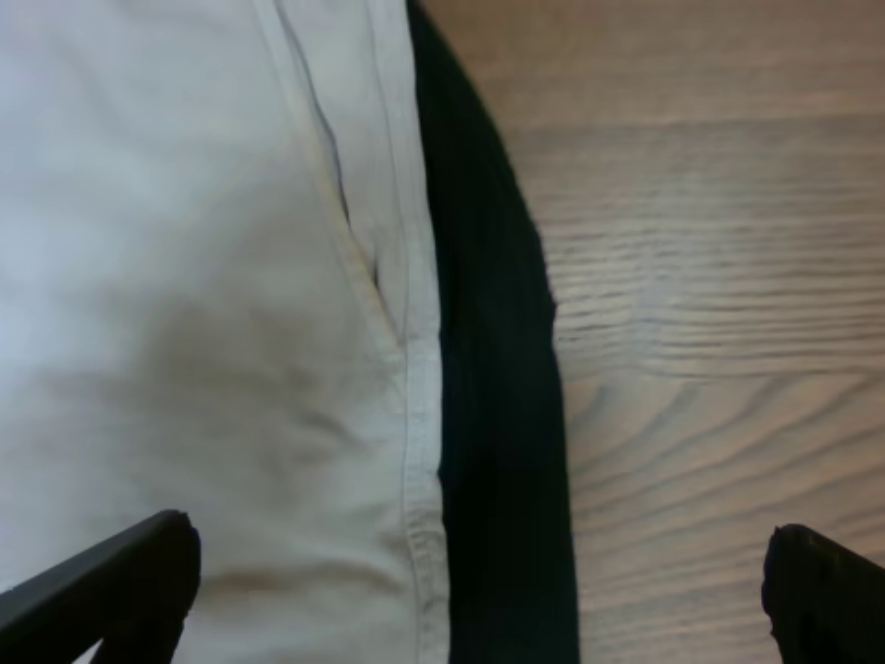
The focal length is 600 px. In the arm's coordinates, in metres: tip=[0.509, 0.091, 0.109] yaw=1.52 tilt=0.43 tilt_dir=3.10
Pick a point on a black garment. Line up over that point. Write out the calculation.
Black garment: pixel (504, 467)
Where the gripper would land: (485, 425)
Gap right in the picture ≈ 0.007 m
Gap up in the picture ≈ -0.015 m
Picture right, in the arm's axes = (cos(yaw), sin(yaw)) = (cos(1.52), sin(1.52)) = (0.051, 0.999)
Picture up, in the arm's axes = (-sin(yaw), cos(yaw)) = (-0.999, 0.051)
Move = gap right × picture right + gap up × picture up = 0.007 × (0.051, 0.999) + (-0.015) × (-0.999, 0.051) = (0.015, 0.006) m
Target = tip + move = (0.509, 0.091) + (0.015, 0.006) = (0.524, 0.097) m
Distance to move = √(0.015² + 0.006²) = 0.016 m
Lined up before the move (within 0.02 m)? 0.016 < 0.02, so yes
